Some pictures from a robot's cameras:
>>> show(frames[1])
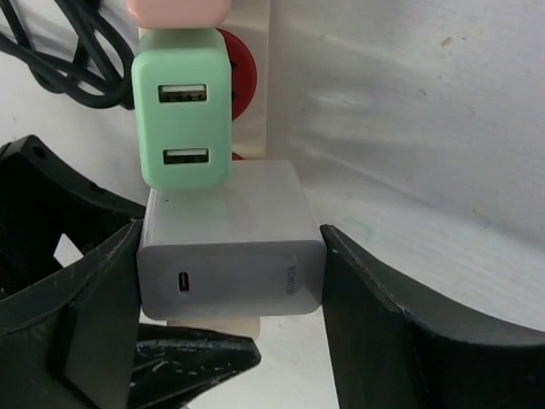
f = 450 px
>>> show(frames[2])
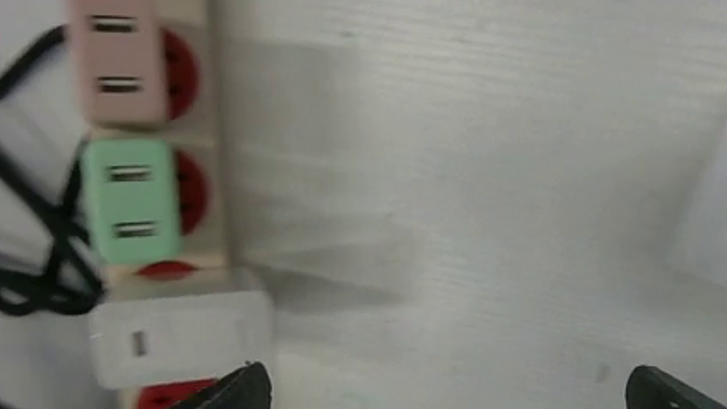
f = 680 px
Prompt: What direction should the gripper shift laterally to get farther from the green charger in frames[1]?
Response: right

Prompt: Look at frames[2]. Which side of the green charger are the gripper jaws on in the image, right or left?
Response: right

